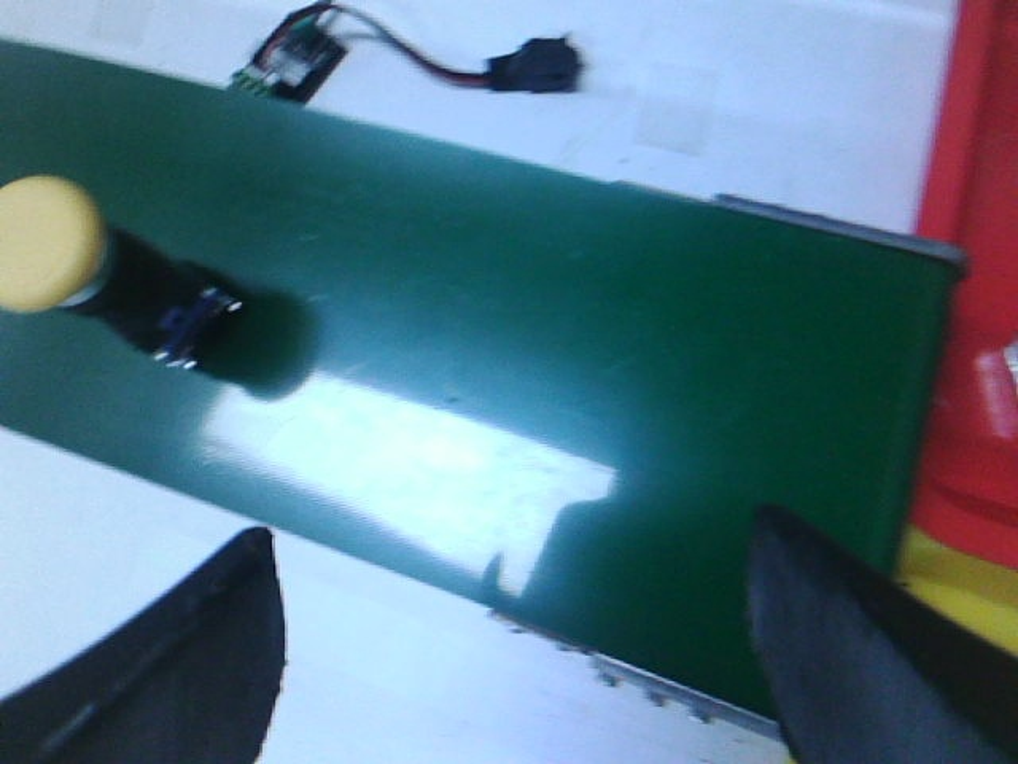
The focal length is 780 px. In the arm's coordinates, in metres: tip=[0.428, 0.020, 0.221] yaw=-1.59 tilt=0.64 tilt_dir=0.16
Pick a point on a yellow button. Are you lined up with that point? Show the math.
Yellow button: at (51, 222)
Going straight down, the gripper lands at: (580, 578)
Error right in the picture ≈ -0.124 m
Error up in the picture ≈ 0.090 m
Picture right, in the arm's axes = (cos(yaw), sin(yaw)) = (cos(-1.59), sin(-1.59)) = (-0.019, -1.000)
Picture up, in the arm's axes = (-sin(yaw), cos(yaw)) = (1.000, -0.019)
Move = error right · picture right + error up · picture up = -0.124 · (-0.019, -1.000) + 0.090 · (1.000, -0.019) = (0.092, 0.122) m
New position = tip + move = (0.428, 0.020) + (0.092, 0.122) = (0.520, 0.142) m
Distance to move = √(0.092² + 0.122²) = 0.153 m
Lined up (within 0.02 m)? 0.153 ≥ 0.02, so no
